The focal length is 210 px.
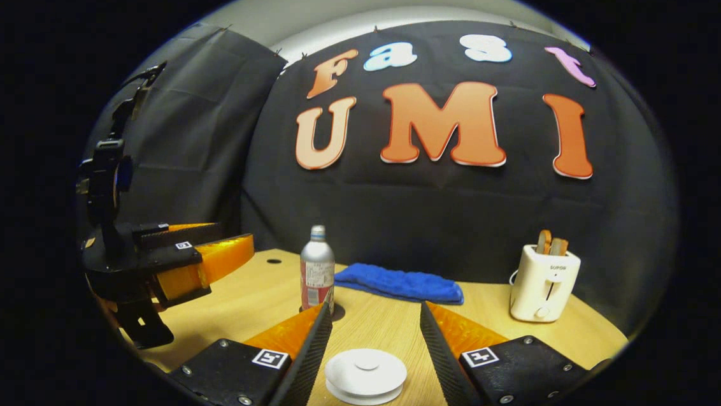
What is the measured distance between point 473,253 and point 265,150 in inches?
40.76

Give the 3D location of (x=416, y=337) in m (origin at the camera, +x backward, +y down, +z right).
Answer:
(-0.281, 0.273, 0.098)

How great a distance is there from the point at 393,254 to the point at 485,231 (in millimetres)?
303

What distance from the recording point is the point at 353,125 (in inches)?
27.67

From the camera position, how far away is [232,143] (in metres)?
0.87

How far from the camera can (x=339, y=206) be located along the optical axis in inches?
28.09

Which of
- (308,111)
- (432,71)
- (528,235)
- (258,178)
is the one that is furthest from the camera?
(258,178)

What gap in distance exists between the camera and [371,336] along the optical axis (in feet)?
0.96

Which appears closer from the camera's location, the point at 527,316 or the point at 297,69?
the point at 527,316

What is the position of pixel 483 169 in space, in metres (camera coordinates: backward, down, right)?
(-0.485, -0.113, 0.338)

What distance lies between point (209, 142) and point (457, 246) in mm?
1142

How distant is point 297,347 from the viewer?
7.8cm

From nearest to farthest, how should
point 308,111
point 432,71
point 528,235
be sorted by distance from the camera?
point 528,235 < point 432,71 < point 308,111

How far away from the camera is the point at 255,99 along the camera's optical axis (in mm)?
961

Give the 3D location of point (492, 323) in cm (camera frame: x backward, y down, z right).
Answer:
(-28.7, 28.2, 27.4)

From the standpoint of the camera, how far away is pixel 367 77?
696 millimetres

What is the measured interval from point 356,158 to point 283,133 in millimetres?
475

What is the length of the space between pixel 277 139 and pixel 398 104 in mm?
610

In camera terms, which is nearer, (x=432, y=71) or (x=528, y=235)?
(x=528, y=235)

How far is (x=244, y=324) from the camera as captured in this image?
0.895 feet

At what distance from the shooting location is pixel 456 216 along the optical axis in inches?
21.06

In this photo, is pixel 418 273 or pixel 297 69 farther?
pixel 297 69

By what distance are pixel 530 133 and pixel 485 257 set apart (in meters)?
0.44
